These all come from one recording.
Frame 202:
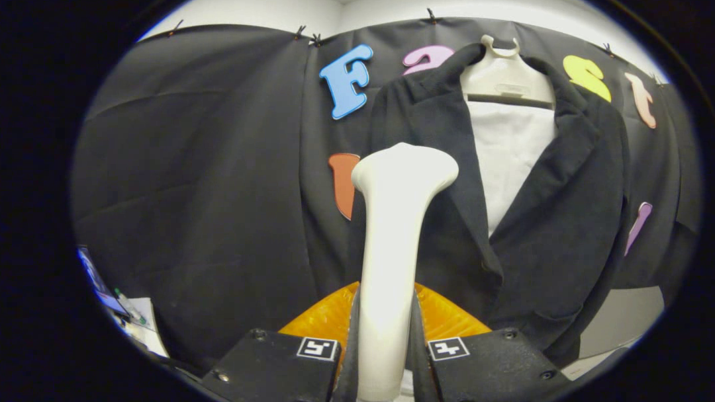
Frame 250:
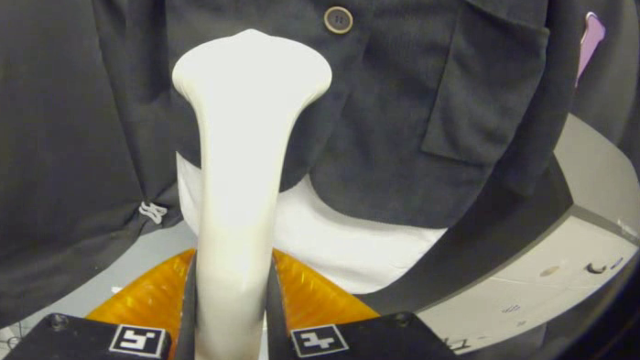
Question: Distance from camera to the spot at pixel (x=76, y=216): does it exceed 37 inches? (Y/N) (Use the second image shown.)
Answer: N

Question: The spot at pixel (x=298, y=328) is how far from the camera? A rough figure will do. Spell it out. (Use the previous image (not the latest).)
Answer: three inches

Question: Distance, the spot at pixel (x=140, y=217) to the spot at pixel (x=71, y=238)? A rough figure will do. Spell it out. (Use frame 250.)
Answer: six inches

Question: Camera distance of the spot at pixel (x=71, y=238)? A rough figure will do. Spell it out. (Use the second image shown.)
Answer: sixteen inches

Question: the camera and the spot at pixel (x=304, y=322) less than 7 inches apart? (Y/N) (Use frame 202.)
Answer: Y

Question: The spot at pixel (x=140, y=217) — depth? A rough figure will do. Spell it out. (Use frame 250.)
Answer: twenty inches

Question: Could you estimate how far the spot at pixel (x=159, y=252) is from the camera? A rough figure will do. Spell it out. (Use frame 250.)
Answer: nineteen inches

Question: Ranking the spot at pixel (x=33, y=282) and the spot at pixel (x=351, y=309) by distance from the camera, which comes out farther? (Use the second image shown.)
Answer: the spot at pixel (x=33, y=282)

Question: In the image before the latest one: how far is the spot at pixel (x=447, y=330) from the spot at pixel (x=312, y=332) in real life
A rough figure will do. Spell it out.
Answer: two inches

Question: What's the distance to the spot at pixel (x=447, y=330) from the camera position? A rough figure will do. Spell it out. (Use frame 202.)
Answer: three inches

